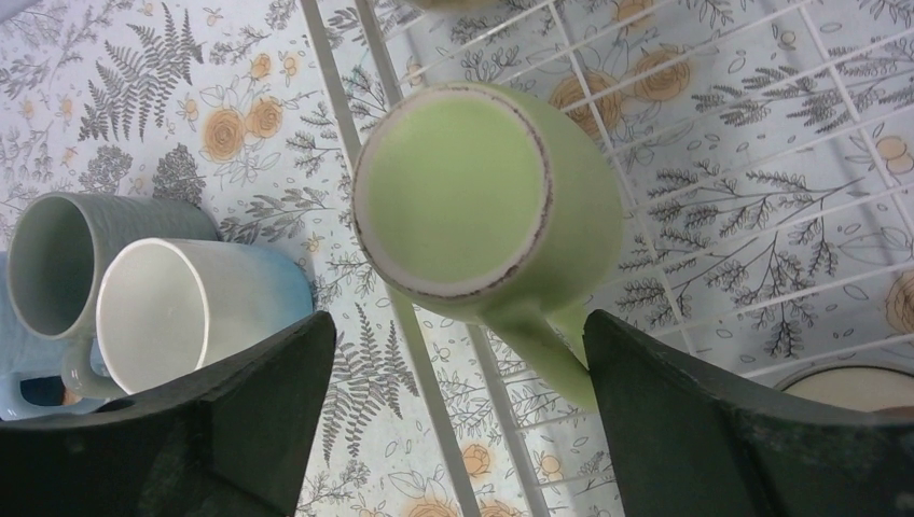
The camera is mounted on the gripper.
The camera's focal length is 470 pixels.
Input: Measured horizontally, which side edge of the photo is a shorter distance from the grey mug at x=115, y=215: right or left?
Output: left
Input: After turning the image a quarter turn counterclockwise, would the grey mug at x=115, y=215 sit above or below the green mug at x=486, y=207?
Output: below
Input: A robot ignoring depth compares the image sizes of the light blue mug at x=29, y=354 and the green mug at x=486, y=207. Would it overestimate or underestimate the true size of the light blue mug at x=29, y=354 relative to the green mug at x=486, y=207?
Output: underestimate
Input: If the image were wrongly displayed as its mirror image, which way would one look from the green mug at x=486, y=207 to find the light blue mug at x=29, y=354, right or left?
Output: right
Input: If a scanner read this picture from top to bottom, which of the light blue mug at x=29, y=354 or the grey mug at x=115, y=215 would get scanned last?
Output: the light blue mug
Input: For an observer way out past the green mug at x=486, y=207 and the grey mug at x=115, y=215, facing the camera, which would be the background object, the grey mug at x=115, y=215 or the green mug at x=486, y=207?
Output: the green mug
